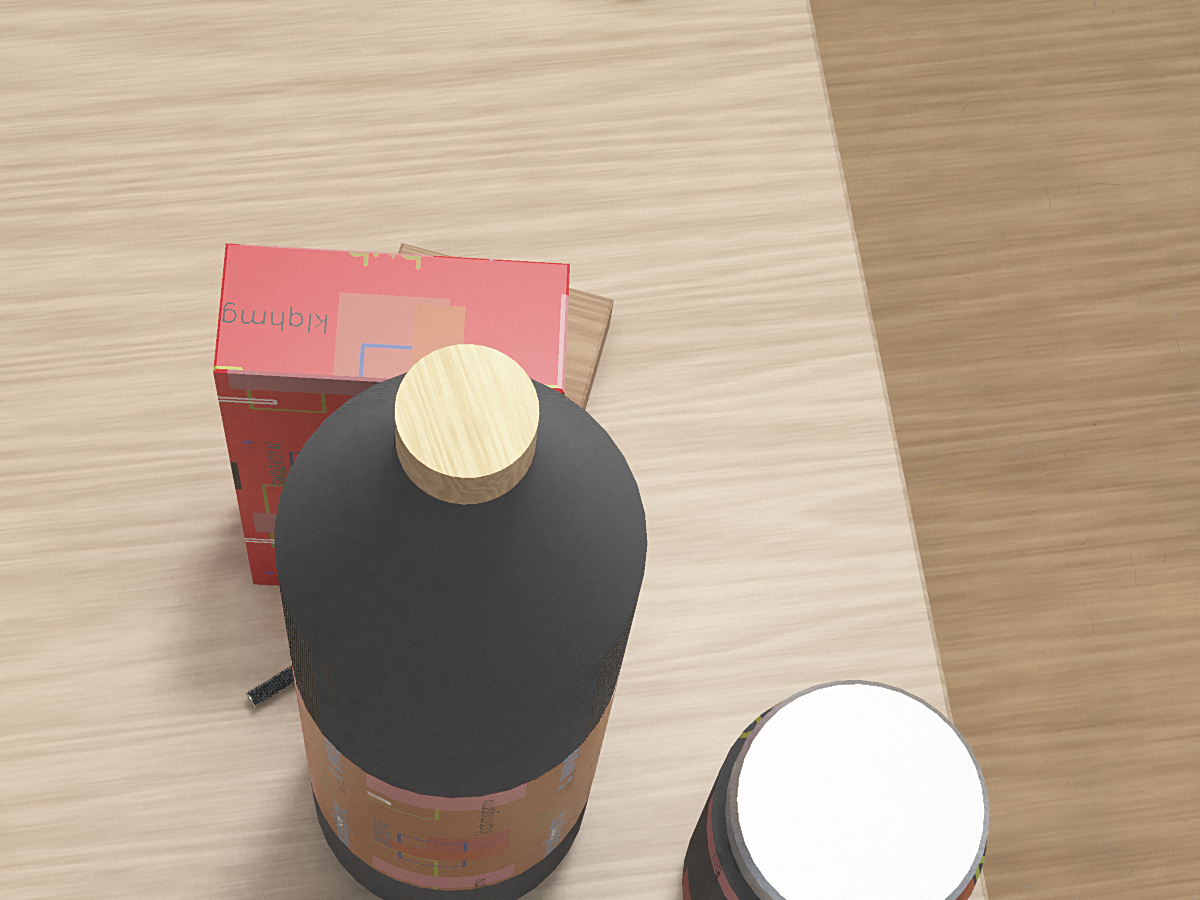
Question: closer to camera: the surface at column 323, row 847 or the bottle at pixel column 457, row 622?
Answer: I'd say the bottle at pixel column 457, row 622.

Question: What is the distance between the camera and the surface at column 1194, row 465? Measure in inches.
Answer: The surface at column 1194, row 465 sits about 64 in away.

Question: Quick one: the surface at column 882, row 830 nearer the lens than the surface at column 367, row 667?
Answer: Nope

